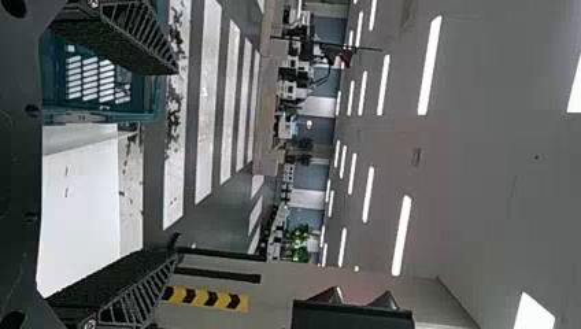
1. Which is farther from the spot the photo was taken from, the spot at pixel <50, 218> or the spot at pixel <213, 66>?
spot at pixel <213, 66>
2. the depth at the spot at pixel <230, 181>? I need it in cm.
475
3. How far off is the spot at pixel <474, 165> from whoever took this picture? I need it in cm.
269
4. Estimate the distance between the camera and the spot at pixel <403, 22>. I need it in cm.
520
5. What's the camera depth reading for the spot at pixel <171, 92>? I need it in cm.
244
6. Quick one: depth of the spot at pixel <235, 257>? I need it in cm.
283
